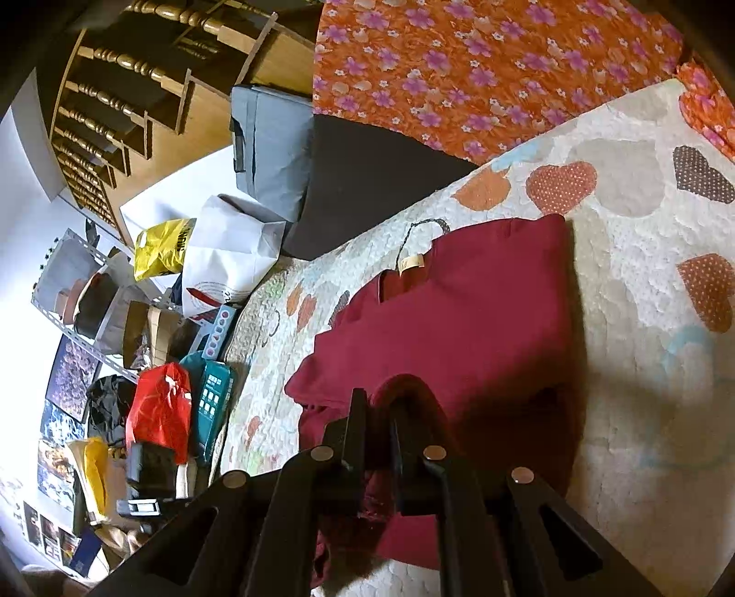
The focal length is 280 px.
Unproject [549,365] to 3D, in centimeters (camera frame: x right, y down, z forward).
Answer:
(12.5, 2.8, 16.8)

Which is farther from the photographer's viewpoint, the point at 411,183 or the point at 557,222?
the point at 411,183

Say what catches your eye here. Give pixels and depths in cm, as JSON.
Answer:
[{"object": "dark red knit garment", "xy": [464, 322], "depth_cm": 23.8}]

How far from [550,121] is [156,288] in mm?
1482

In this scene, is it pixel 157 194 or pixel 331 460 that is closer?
pixel 331 460

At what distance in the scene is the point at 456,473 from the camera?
2.62 inches

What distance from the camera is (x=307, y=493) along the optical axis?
0.200 feet

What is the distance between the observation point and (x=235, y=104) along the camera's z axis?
0.46 metres

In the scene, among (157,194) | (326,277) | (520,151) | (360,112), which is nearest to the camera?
(520,151)

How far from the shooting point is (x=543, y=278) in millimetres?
188

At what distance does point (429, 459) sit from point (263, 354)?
73.8cm

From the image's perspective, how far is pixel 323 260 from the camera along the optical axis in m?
0.71

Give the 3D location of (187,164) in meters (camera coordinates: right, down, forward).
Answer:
(-0.661, -0.583, 0.742)

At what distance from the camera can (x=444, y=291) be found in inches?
10.94

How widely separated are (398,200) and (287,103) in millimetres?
315

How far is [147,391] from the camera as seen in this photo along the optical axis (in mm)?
760

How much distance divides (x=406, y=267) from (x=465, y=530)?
346mm

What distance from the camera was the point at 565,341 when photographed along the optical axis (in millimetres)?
162
